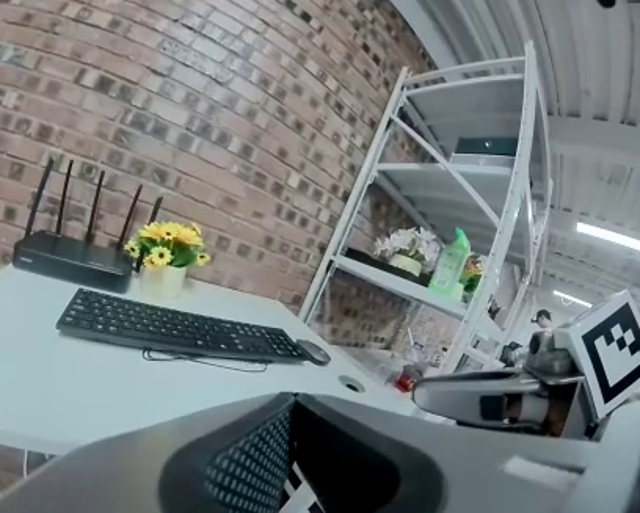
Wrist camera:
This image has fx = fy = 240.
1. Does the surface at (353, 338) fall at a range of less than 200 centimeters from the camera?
yes
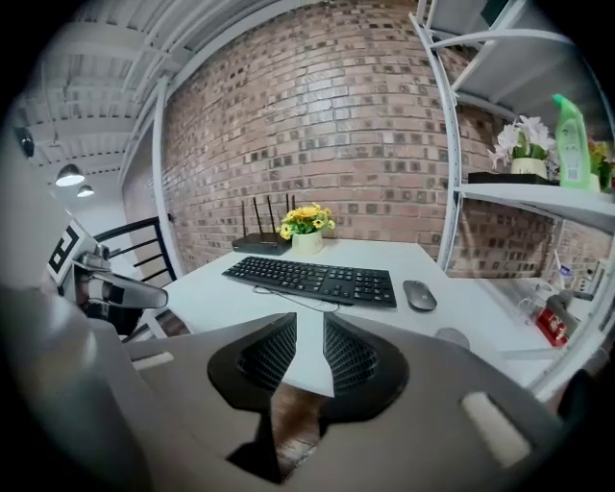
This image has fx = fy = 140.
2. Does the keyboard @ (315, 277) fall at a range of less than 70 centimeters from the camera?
yes
